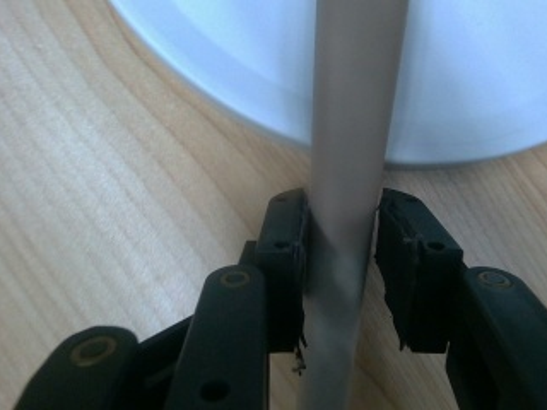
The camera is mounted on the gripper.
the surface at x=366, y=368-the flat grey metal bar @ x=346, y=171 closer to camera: the flat grey metal bar @ x=346, y=171
